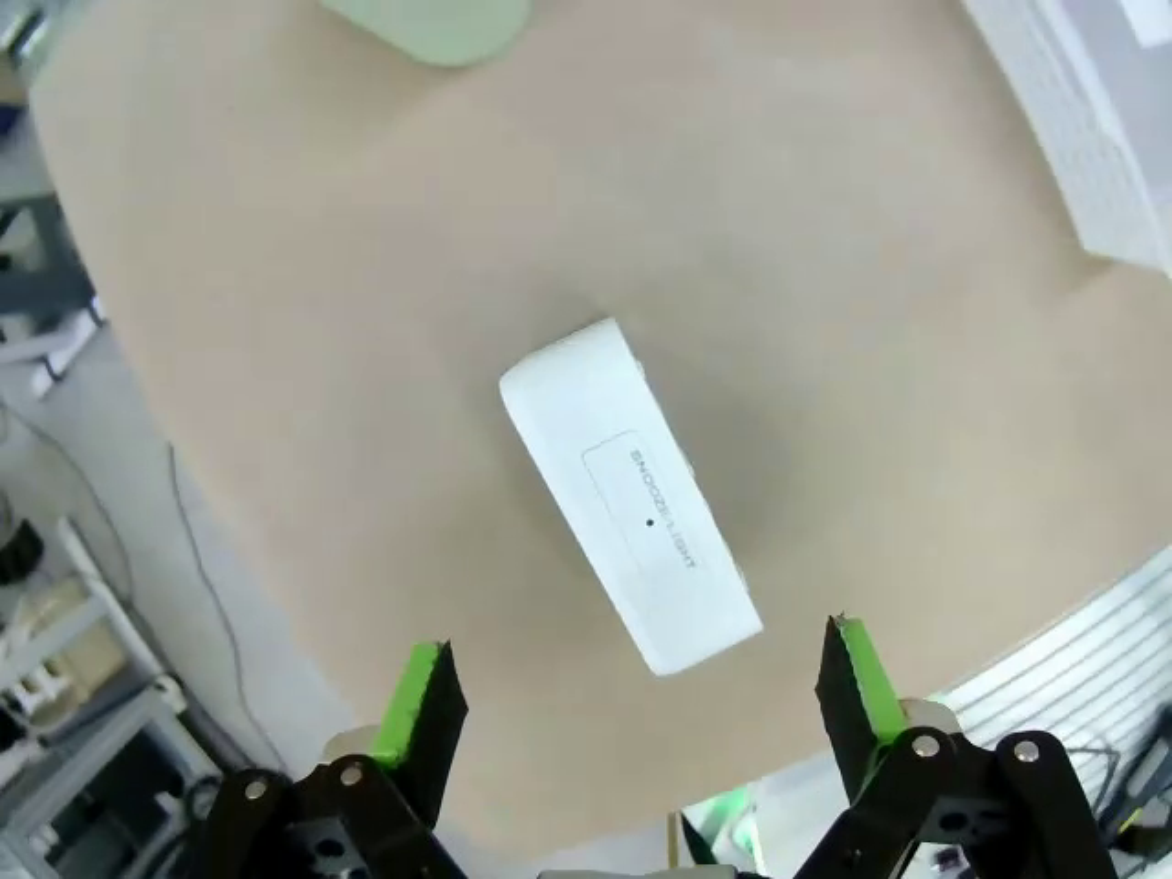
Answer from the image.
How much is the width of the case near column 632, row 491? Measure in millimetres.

48 millimetres

